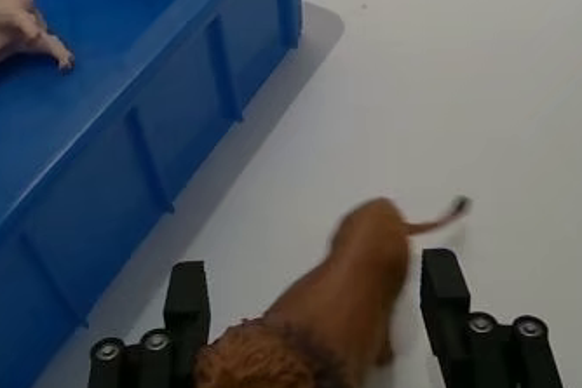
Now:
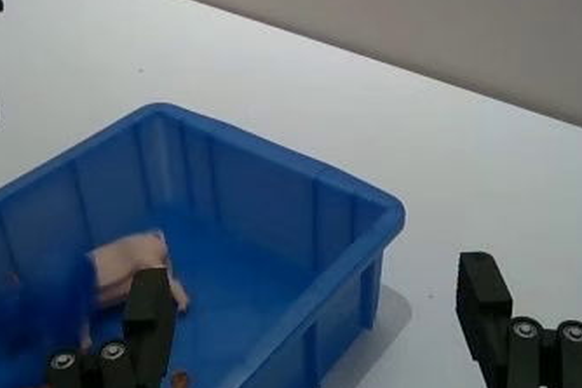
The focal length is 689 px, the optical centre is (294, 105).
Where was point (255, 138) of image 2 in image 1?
out of view
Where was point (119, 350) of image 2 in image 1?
on the gripper
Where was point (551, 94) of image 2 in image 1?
out of view
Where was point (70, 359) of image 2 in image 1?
on the gripper
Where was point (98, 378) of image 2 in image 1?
on the gripper
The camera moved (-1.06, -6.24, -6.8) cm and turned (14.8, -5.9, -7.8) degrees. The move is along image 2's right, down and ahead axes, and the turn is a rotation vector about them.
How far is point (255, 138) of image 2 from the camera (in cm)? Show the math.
In image 1: out of view, so can't triangulate
Depth by eye ≈ 38.5 cm
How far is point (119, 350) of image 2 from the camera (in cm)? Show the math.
In image 1: it moves with the camera, so can't triangulate
Depth by eye ≈ 15.0 cm
